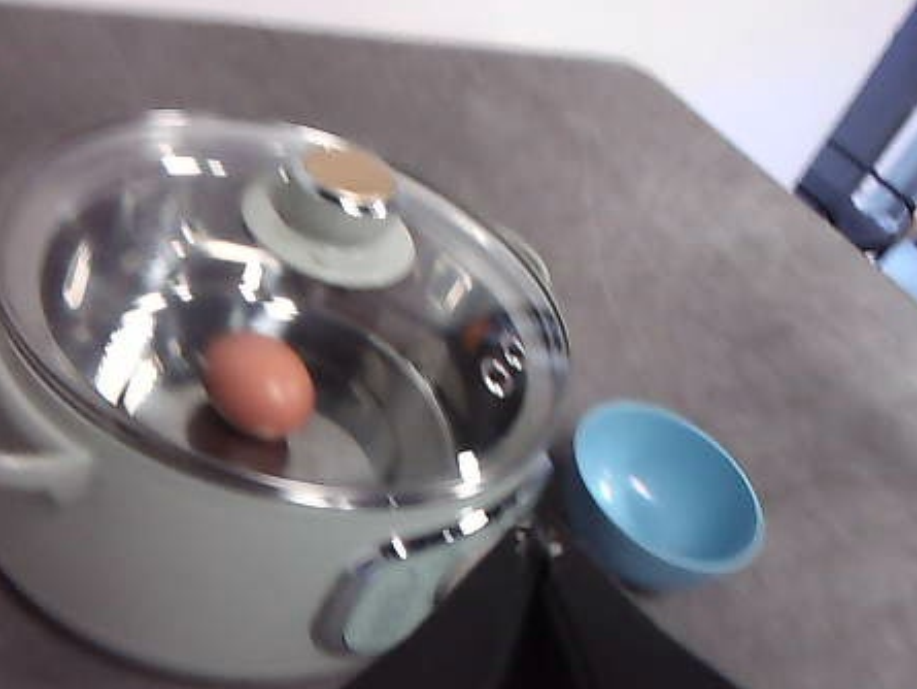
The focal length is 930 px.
- my fingertips and the brown egg located at (258, 384), less than 73 centimetres apart?
- yes
- Compared with the jaws, is the steamer located at (174, 525) on the left or the right? Tell me briefly.
- It's left for the steamer located at (174, 525).
- Would the gripper still be short of the steamer located at (174, 525) after advancing 30 centimetres in the direction it points?
- no
